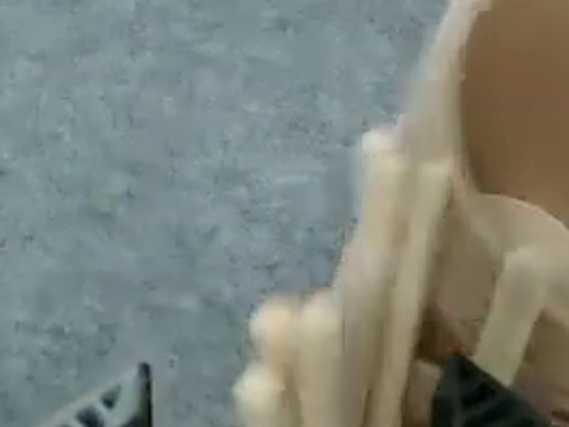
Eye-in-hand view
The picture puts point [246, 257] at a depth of 30 cm.
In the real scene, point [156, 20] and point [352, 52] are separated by 7 cm, point to point.
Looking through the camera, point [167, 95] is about 31 cm away.
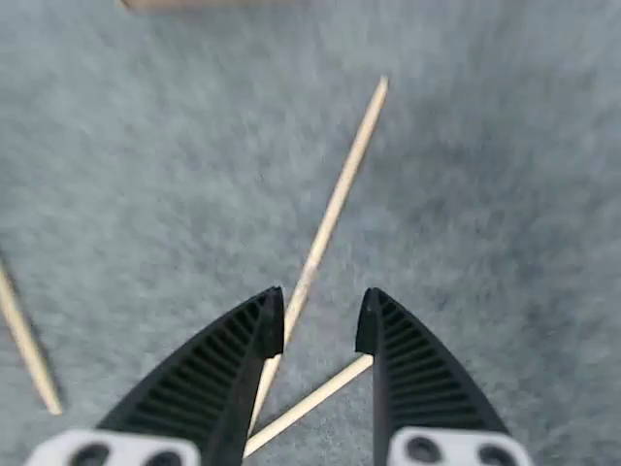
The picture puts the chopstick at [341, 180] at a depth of 21 cm.
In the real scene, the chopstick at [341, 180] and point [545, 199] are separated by 9 cm, point to point.
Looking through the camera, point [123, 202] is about 22 cm away.
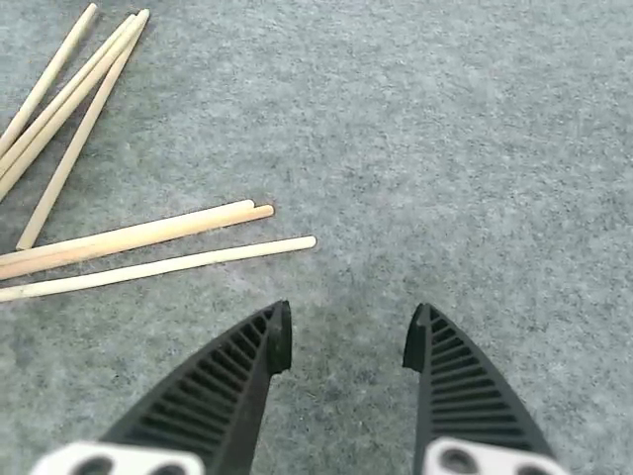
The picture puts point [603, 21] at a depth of 31 cm.
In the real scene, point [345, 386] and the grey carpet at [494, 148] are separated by 15 cm, point to point.
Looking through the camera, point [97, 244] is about 19 cm away.
